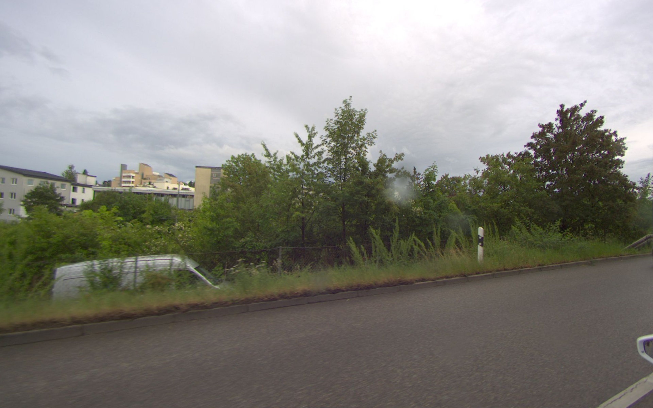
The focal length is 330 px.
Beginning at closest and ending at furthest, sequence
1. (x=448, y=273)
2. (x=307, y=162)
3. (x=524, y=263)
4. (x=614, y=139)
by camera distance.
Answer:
(x=448, y=273), (x=524, y=263), (x=307, y=162), (x=614, y=139)

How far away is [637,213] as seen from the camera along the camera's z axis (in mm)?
17487

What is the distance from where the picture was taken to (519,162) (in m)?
15.3

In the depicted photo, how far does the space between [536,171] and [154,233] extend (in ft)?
64.1

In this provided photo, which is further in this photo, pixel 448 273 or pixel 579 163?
pixel 579 163

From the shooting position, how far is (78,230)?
1492 centimetres

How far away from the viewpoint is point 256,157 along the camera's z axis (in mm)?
58163

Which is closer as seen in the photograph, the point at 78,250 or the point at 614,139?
the point at 78,250

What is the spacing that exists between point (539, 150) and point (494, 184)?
3.68m

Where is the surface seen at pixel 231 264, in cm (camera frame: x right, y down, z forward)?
(-445, 252, 1522)

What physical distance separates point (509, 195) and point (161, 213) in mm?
51994

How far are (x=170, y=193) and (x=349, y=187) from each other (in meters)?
58.6

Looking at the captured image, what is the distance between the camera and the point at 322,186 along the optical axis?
13.6 m

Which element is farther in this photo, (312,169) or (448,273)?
(312,169)

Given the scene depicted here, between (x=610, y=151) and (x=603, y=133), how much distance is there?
1768 millimetres

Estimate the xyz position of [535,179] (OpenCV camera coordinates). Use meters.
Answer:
(11.04, -1.41, 17.91)

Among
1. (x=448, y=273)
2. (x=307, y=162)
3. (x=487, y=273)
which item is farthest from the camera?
(x=307, y=162)

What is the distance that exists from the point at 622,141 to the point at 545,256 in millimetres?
8619

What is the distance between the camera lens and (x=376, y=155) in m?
13.6

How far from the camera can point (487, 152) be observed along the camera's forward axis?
16627mm

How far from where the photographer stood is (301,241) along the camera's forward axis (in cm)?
1463

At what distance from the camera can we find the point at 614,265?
972cm

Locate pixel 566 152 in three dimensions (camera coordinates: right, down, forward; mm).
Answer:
(10828, -2347, 15247)
